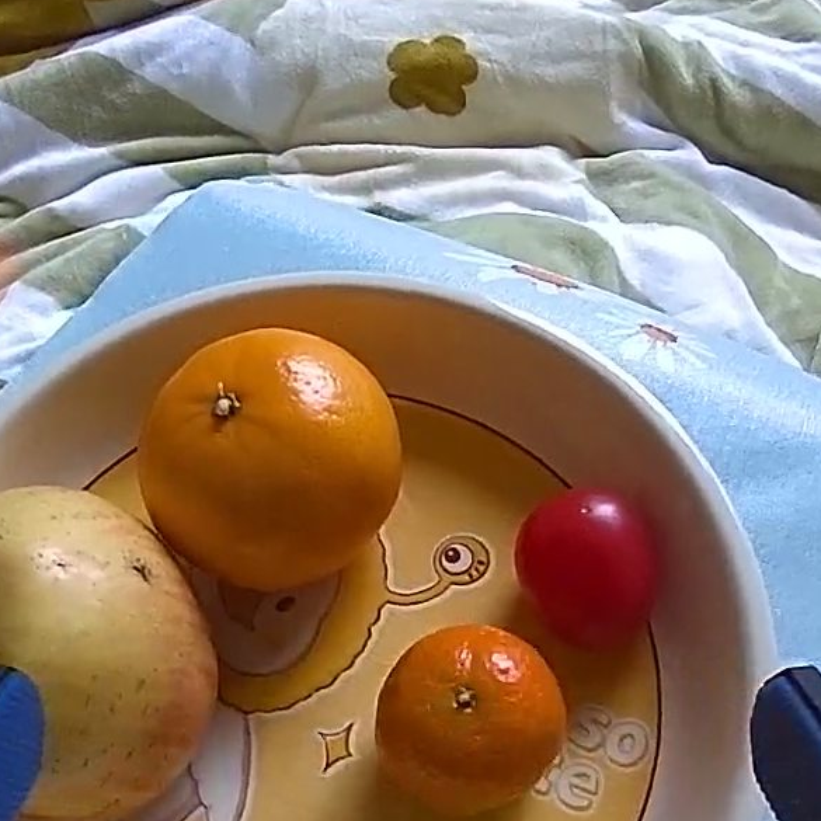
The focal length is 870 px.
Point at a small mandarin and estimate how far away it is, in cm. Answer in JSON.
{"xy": [470, 717], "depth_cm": 15.1}
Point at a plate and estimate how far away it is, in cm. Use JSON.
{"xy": [724, 599], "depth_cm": 16.3}
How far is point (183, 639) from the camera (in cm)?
16.0
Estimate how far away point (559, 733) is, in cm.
15.6
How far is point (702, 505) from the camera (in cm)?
17.2
